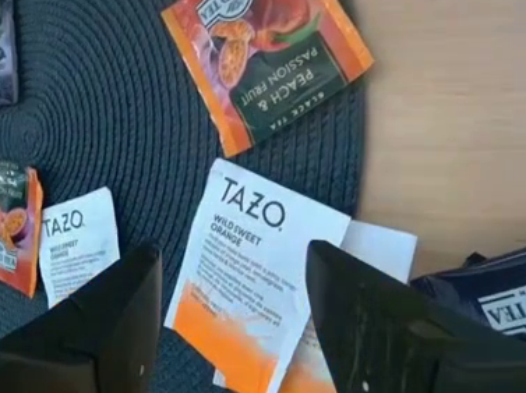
<question>Tell me if the tool tip is pointed at the white-and-orange packet at (251, 278) with no more than 2 centimetres of miss.</question>
<answer>no</answer>
<question>up or down in the picture so the gripper points at the orange-red packet at (269, 39)</question>
<answer>up</answer>
<question>Still short of the orange-red packet at (269, 39) after the jaws advance 10 centimetres straight ahead?</question>
<answer>no</answer>
<question>Along the gripper's forward direction, how far do the fingertips have left to the white-and-orange packet at (251, 278)? No need to be exact. Spell it out.</question>
<answer>five centimetres</answer>
